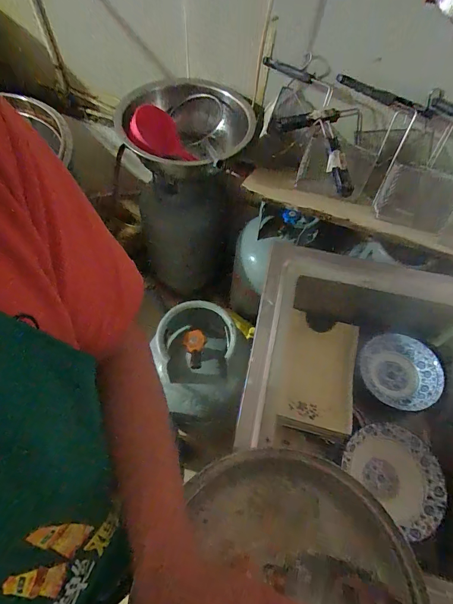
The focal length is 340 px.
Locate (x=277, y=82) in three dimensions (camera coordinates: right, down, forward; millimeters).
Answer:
(146, -629, 975)

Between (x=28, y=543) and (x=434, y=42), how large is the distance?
3.643ft

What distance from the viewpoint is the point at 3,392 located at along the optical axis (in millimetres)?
203

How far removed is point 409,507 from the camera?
731mm

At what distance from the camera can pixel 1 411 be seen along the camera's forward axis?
0.667 ft

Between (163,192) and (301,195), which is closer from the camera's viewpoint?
(301,195)

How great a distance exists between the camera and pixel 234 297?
1311 millimetres

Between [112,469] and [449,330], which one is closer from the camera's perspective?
[112,469]

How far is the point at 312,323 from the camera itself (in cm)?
89.8

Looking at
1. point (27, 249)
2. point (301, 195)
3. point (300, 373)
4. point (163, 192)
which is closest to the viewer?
point (27, 249)

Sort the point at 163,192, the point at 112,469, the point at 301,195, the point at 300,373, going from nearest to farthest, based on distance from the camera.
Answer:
the point at 112,469 → the point at 300,373 → the point at 301,195 → the point at 163,192

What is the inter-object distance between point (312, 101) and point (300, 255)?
49.0cm

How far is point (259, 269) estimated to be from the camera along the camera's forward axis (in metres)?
1.188

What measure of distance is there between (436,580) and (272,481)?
0.975ft

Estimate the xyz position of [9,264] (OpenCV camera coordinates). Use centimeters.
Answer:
(-13.1, -2.3, 20.5)

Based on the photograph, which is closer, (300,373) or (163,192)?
(300,373)

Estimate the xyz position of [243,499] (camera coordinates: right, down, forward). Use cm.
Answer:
(2.6, 30.1, 51.6)

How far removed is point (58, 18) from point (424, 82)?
1.215 meters

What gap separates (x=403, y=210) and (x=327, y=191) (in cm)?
23.0

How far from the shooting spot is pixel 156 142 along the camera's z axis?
1.055m

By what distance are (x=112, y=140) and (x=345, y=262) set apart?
111.0 cm

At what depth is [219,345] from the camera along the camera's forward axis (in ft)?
2.955

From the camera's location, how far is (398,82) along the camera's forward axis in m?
1.013
